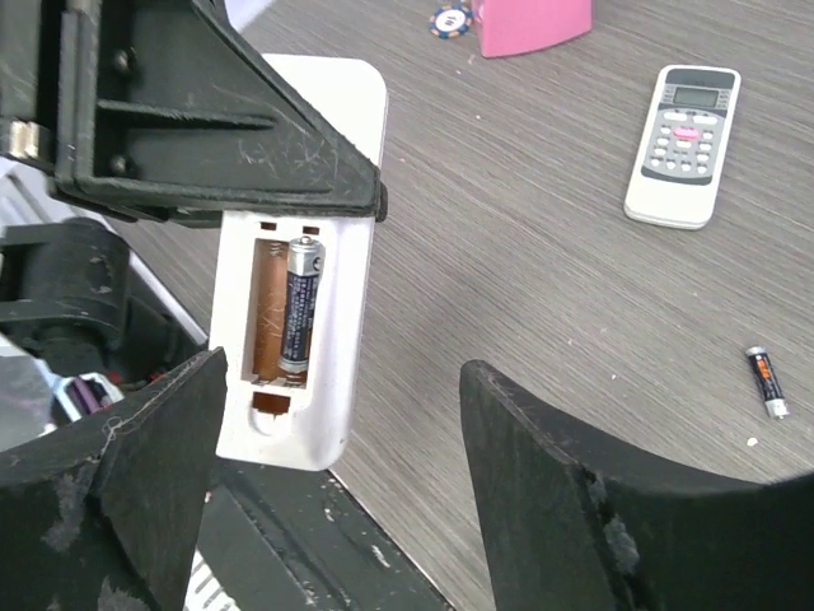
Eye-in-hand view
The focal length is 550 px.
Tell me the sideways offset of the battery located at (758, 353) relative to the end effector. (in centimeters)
Right 24.7 centimeters
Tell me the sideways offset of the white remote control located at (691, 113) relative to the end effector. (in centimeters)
Right 24.7 centimeters
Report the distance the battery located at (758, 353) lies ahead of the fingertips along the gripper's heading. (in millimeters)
105 millimeters
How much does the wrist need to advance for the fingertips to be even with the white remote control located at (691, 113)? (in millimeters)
276 millimeters
